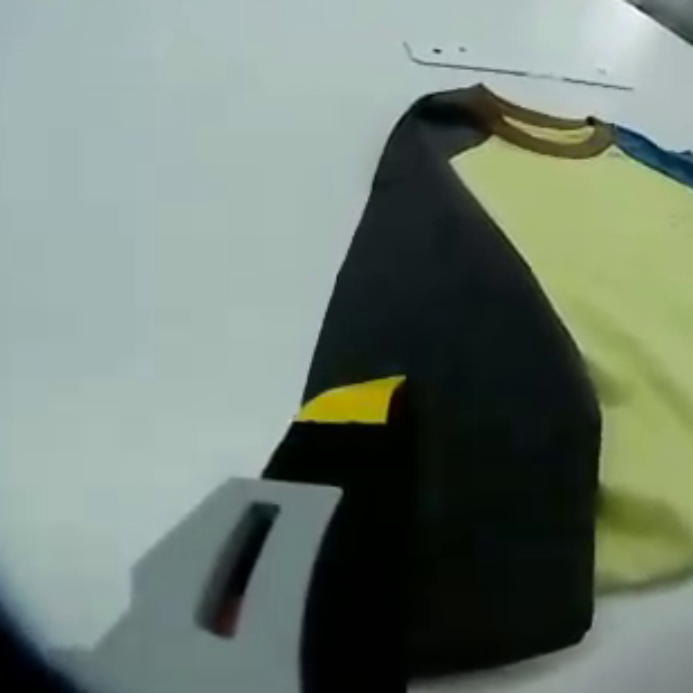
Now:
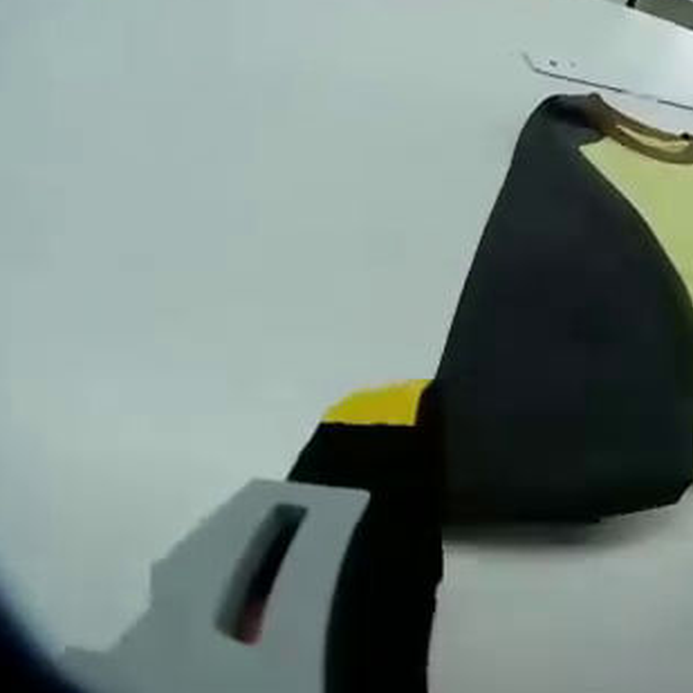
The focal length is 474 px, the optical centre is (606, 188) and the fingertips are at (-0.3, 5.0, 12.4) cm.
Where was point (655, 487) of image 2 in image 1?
[550, 630]
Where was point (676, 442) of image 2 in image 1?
[567, 566]
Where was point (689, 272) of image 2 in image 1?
[580, 308]
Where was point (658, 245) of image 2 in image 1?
[539, 288]
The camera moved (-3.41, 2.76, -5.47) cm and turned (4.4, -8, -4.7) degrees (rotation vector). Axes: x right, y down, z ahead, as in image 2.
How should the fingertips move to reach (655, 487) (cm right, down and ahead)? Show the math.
Match in image 1: (550, 630)
Lens distortion: too large to triangulate
Depth ~ 14.5 cm
Right of the camera ~ 1.8 cm
Down from the camera ~ 10.7 cm
From the fingertips = (right, down, depth) - fingertips = (1.8, 10.7, 14.5) - (-0.3, 5.0, 12.4) = (2.1, 5.7, 2.1) cm
Would the fingertips close on that exact spot? no
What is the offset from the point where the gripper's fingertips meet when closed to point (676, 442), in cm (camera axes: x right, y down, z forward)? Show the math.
Match in image 1: (567, 566)
Lens distortion: too large to triangulate
Depth ~ 16.4 cm
Right of the camera ~ 2.7 cm
Down from the camera ~ 9.9 cm
From the fingertips = (right, down, depth) - fingertips = (2.7, 9.9, 16.4) - (-0.3, 5.0, 12.4) = (3.0, 4.9, 4.0) cm
Would the fingertips close on that exact spot? no
